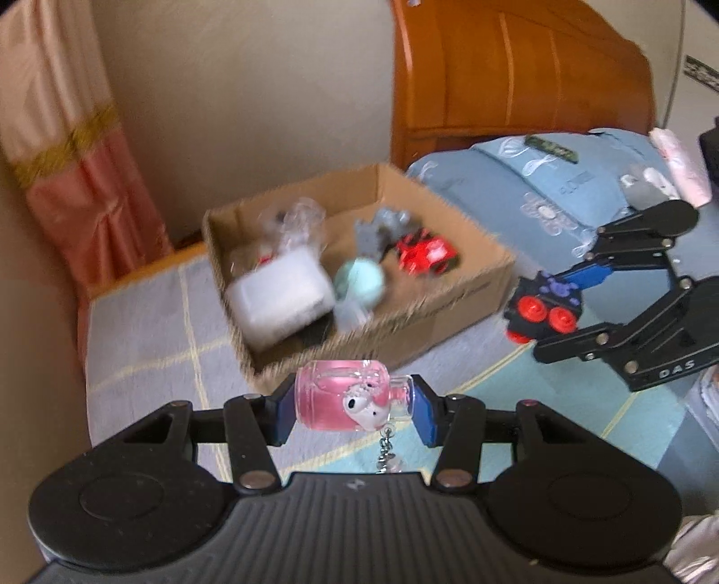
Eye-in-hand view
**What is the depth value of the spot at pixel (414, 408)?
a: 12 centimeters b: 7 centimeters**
a

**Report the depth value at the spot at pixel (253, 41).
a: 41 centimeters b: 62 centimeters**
b

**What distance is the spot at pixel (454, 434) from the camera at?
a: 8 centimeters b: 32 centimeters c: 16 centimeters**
a

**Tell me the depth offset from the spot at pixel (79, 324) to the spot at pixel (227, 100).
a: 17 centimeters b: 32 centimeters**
a

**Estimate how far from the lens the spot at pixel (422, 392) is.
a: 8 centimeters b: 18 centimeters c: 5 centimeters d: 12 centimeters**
d

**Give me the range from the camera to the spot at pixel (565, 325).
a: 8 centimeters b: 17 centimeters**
b

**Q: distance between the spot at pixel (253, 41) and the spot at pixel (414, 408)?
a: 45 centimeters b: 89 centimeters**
b

